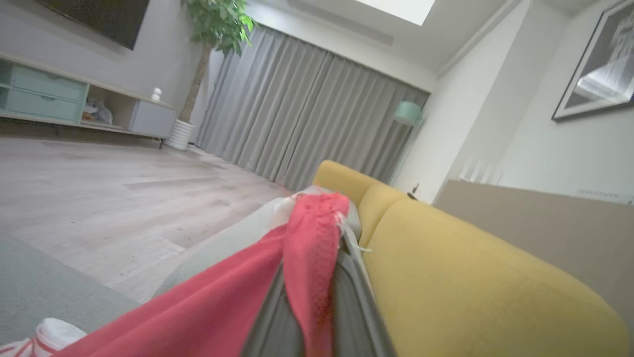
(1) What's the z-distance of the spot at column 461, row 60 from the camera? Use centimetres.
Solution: Depth: 252.5 centimetres.
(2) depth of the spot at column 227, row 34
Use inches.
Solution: That's 112.4 inches.
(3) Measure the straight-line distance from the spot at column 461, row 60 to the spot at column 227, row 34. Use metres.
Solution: Best guess: 2.655 metres.
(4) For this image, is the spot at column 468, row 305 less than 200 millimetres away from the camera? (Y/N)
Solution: N.
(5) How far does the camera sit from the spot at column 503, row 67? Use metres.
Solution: That's 1.505 metres.
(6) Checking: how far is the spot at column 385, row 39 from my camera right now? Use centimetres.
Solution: Around 307.1 centimetres.
